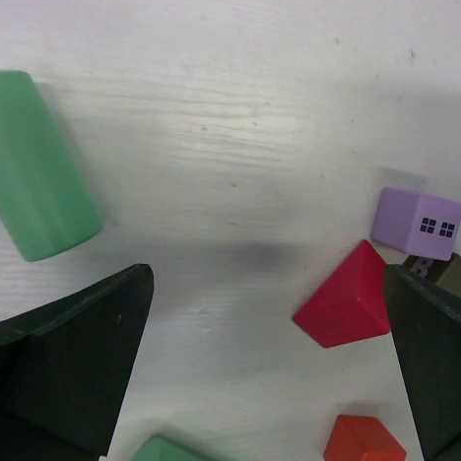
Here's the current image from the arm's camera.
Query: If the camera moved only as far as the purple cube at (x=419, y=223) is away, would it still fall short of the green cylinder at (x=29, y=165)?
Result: No
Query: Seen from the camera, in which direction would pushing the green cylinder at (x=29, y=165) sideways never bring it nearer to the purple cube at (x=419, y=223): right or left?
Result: Left
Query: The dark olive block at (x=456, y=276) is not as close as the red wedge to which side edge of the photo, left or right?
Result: Left
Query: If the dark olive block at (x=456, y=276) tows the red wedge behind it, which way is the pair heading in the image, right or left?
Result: Right
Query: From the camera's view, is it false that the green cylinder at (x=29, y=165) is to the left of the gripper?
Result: No
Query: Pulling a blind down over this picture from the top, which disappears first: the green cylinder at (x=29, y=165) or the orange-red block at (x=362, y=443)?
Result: The green cylinder
